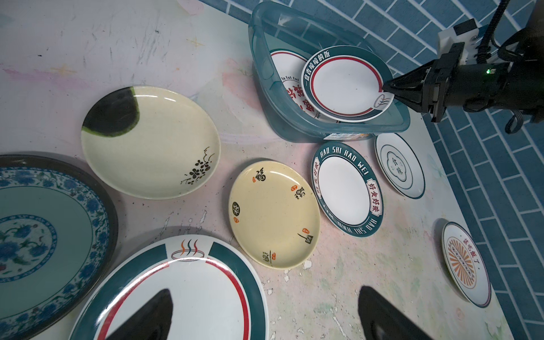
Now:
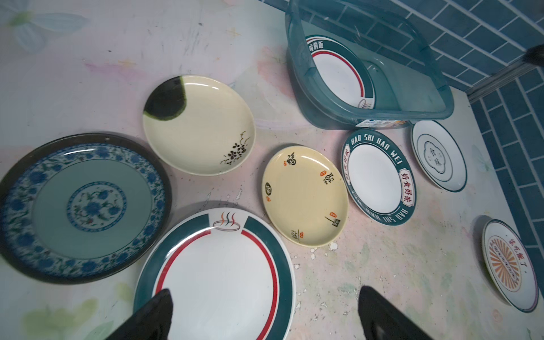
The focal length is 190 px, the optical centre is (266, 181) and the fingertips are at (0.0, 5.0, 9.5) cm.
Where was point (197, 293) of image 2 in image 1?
out of view
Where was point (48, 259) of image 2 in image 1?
out of view
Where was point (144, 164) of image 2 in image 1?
[83, 190]
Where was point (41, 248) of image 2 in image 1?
out of view
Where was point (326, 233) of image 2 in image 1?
[299, 252]
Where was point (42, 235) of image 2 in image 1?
out of view
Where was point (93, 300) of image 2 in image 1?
out of view
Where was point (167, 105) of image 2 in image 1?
[115, 119]
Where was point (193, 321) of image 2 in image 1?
out of view
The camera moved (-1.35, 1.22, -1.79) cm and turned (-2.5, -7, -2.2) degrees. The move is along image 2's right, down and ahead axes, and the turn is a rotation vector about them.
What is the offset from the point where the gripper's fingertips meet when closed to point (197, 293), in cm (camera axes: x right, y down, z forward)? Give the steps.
In image 1: out of view, so can't triangulate
Depth by eye: about 22.5 cm
Right of the camera: about -8.0 cm
Down from the camera: about 12.3 cm
Offset = (right, down, depth) - fingertips = (-8.0, 12.3, 22.5) - (0.0, 5.0, 9.5) = (-8.0, 7.3, 13.0) cm
Would the fingertips close on that exact spot? no
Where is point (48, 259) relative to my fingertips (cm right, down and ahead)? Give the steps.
In image 1: out of view, so can't triangulate
Depth by eye: about 18.4 cm
Right of the camera: about -21.2 cm
Down from the camera: about 6.9 cm
Offset = (right, down, depth) - fingertips = (-21.2, 6.9, 18.4) - (0.0, 5.0, 9.5) = (-21.2, 1.9, 8.9) cm
Would the fingertips close on that exact spot? no
